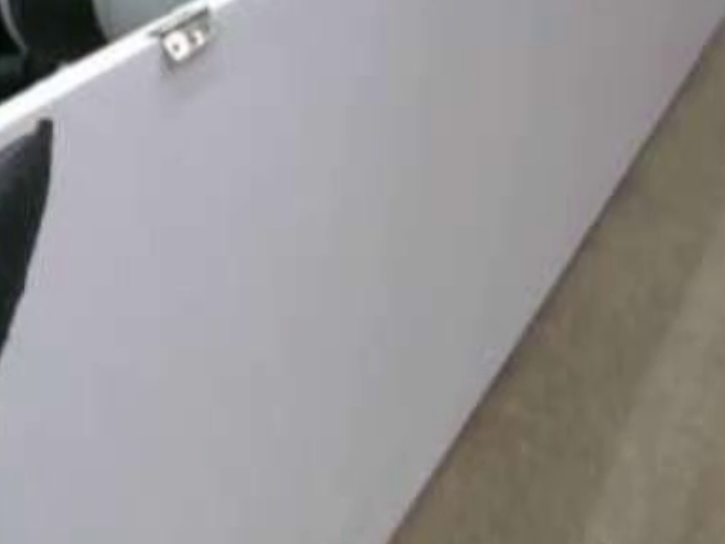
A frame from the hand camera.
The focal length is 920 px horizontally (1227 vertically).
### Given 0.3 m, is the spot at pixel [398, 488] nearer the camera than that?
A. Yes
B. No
B

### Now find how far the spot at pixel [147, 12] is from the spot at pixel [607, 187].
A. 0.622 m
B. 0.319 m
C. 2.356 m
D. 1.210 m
A

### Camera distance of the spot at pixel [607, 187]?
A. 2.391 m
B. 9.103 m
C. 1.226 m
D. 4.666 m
C

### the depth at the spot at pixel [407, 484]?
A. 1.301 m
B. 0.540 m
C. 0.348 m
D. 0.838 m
D

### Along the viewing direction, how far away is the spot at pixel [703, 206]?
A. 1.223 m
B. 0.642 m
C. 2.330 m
A

